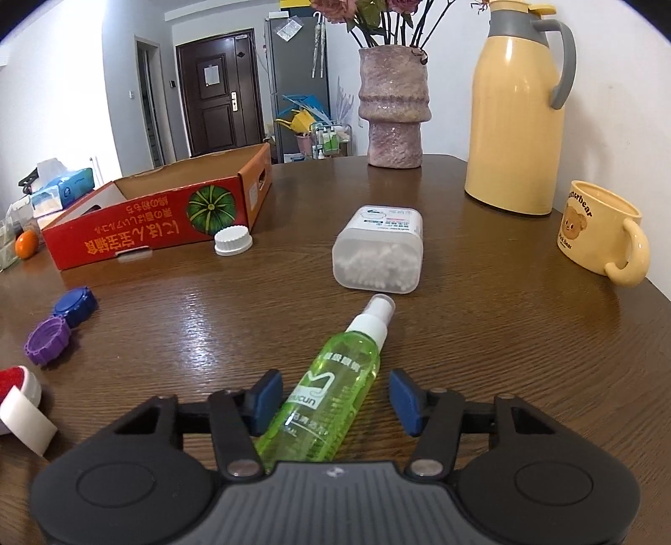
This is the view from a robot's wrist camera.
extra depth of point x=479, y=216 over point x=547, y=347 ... 0.173 metres.
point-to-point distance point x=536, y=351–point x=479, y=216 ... 0.229 metres.
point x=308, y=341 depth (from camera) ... 0.203 metres.
